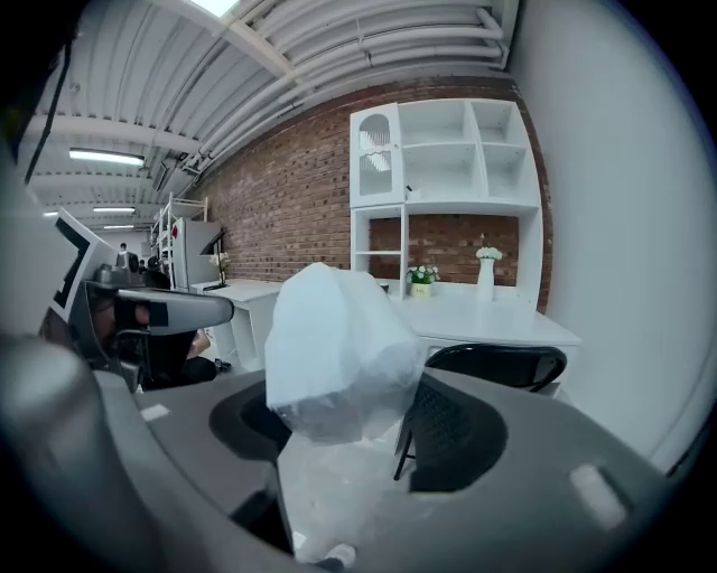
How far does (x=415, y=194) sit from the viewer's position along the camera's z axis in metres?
0.789

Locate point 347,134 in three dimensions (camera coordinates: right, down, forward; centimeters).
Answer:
(-7.3, -121.8, 112.0)

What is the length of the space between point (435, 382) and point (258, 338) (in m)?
1.215

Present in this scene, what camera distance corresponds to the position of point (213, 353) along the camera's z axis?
1.349 meters

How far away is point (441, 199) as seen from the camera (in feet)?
2.339

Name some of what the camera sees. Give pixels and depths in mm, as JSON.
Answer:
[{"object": "pack", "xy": [336, 353], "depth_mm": 57}]

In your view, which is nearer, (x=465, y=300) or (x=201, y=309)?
(x=201, y=309)

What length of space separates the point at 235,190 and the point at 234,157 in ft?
1.863

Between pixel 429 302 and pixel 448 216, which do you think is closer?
pixel 429 302

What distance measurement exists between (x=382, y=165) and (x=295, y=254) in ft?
3.443

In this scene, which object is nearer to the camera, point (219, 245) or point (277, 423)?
point (277, 423)

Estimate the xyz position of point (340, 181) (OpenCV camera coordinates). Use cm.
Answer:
(-13.2, -80.2, 121.3)

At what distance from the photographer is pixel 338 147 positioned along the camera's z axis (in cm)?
116.6

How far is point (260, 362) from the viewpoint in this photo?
1.015m

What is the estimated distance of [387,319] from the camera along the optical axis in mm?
72

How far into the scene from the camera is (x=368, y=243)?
1.105 metres

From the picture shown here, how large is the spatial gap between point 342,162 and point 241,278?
173.7cm

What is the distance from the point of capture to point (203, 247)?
168.2 cm
